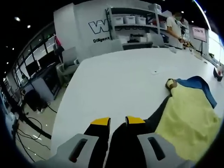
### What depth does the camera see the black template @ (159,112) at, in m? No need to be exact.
0.16

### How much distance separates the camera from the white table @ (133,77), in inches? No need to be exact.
13

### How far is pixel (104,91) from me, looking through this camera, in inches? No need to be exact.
11

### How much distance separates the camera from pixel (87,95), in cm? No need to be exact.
28

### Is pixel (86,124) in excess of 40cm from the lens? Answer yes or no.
no

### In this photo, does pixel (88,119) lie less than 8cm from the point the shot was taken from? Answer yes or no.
no

